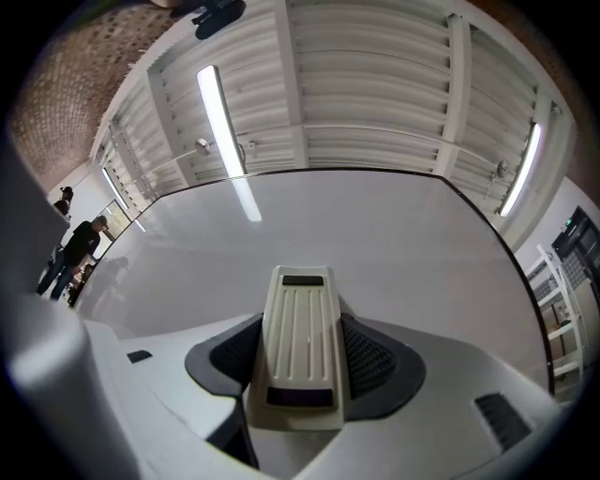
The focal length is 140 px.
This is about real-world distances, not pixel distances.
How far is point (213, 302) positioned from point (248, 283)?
57 millimetres

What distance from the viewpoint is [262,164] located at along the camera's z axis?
4.933 feet

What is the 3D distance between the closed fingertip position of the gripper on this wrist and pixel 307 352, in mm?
41

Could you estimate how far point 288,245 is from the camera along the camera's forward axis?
15.4 cm

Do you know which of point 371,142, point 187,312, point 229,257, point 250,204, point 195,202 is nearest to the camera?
point 187,312

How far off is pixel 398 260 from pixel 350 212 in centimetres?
10.7

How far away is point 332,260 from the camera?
161 mm

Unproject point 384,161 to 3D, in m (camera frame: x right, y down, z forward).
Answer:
(0.946, -0.898, 1.360)

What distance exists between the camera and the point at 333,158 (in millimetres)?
1425

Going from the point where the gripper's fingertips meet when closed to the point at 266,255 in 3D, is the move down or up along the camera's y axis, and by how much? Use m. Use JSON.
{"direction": "up", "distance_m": 0.037}

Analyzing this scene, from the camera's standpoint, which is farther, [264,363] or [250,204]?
[250,204]

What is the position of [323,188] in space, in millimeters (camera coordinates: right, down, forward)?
(46, -108, 286)

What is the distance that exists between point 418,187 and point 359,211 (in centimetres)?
19.7

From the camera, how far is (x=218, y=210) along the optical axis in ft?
0.923

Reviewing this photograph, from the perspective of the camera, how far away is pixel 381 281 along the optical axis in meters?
0.134

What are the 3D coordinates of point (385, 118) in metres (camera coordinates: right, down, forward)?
(0.820, -1.194, 1.007)

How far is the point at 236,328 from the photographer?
0.227 feet

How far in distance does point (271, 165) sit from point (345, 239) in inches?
64.26

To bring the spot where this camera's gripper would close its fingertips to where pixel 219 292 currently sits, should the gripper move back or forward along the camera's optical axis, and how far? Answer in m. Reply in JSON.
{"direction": "forward", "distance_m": 0.038}

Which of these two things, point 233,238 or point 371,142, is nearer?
point 233,238

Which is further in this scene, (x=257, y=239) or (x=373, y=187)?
(x=373, y=187)

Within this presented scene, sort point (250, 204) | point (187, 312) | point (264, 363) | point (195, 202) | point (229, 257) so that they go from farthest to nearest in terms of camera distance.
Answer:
1. point (195, 202)
2. point (250, 204)
3. point (229, 257)
4. point (187, 312)
5. point (264, 363)

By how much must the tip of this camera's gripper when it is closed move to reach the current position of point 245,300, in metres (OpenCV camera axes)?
(-0.049, 0.006, 0.021)

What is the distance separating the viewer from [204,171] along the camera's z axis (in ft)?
5.291

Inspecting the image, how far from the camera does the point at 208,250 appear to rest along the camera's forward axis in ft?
0.643

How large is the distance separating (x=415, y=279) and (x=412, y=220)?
11.1cm

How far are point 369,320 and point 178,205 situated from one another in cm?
55.4
